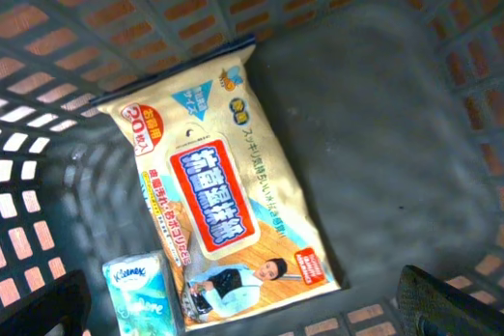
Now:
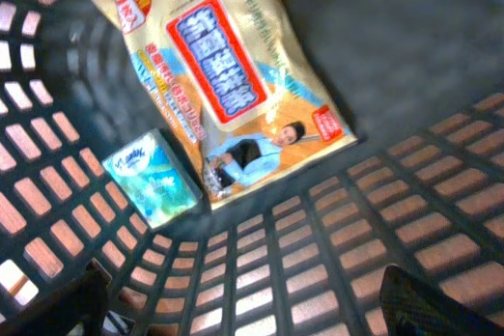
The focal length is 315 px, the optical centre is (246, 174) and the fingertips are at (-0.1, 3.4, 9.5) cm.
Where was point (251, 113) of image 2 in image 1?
[237, 244]
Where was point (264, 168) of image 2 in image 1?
[243, 300]
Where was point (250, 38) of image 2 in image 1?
[248, 179]
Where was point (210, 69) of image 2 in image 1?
[205, 200]
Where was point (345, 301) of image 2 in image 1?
out of view
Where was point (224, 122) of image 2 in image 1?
[210, 250]
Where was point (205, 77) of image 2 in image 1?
[199, 206]
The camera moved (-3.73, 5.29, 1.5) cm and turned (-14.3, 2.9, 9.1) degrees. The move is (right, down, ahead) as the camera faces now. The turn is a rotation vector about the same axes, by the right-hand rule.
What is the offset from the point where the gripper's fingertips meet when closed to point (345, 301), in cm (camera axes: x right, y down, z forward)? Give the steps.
Same point in image 1: out of view, so can't triangulate
Depth ≈ 16.1 cm
Right of the camera = (x − centre x) × depth ÷ focal length = (345 − 246) × 16.1 ÷ 315 = 5.1 cm
Down from the camera = (y − centre y) × depth ÷ focal length = (301 − 174) × 16.1 ÷ 315 = 6.5 cm
From the fingertips = (right, down, depth) − fingertips = (5.1, 6.5, 16.1) − (-0.1, 3.4, 9.5) = (5.2, 3.1, 6.6) cm
Between the fingers? no
